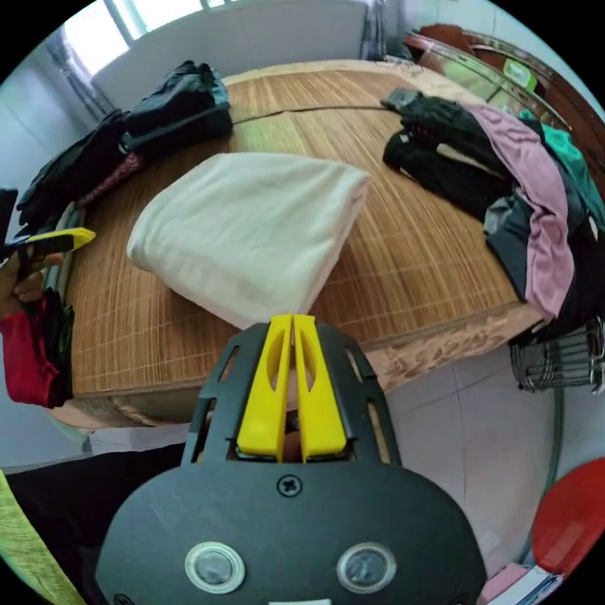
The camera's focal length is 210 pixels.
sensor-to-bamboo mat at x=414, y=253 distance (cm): 39
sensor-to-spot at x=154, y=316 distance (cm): 39
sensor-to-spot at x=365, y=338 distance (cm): 34
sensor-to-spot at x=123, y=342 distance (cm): 38
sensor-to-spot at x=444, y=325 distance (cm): 34
